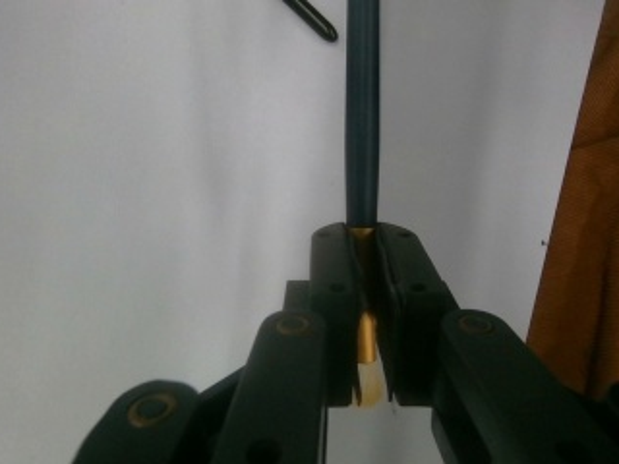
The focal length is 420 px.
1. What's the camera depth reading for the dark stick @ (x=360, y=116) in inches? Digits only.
3.6
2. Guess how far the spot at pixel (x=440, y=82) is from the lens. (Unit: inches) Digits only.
6.3
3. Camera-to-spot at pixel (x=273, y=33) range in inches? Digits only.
6.0
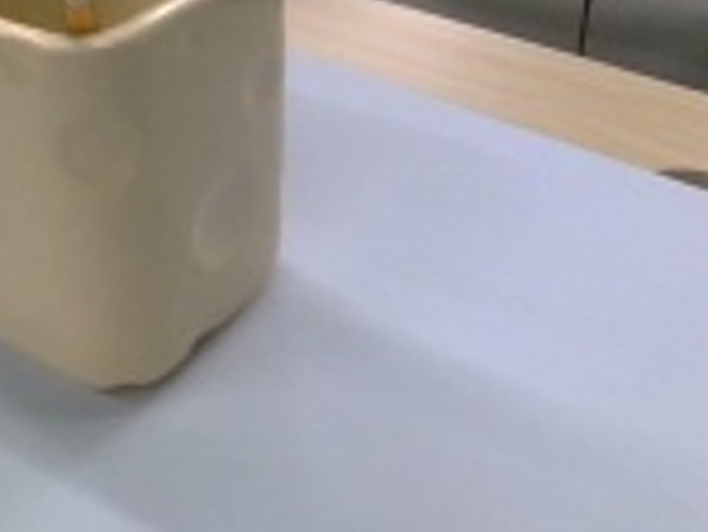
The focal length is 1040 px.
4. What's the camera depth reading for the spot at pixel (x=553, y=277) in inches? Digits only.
12.8
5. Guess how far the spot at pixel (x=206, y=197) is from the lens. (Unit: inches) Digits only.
10.0
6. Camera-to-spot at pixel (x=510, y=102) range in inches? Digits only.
17.4
